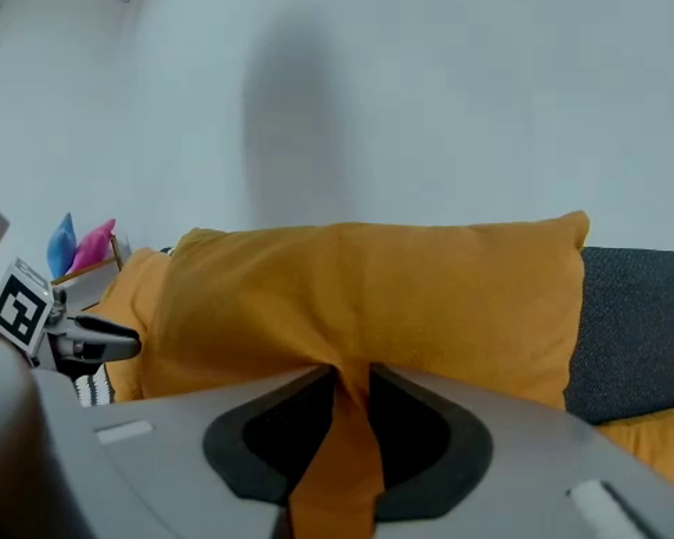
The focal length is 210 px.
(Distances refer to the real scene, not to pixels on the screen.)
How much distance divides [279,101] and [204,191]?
30.6 centimetres

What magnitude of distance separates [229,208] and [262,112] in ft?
0.709

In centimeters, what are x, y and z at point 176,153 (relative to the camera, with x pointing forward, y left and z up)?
(49.5, 48.0, 33.7)

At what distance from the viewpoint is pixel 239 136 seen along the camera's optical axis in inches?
13.90

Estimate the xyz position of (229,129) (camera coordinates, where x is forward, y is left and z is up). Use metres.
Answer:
(0.359, 0.225, 0.282)

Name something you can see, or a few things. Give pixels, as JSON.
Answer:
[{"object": "dark grey cushion", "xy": [656, 327]}]

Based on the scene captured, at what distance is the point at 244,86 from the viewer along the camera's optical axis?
0.306 m

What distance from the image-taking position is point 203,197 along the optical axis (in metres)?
0.481

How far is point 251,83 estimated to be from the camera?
0.298 meters

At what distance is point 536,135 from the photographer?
0.527ft

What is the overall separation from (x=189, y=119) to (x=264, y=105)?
0.990 feet

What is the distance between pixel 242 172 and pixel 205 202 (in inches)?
6.98

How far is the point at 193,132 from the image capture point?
0.426 m

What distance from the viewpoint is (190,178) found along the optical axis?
1.601 feet

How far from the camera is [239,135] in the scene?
352 mm
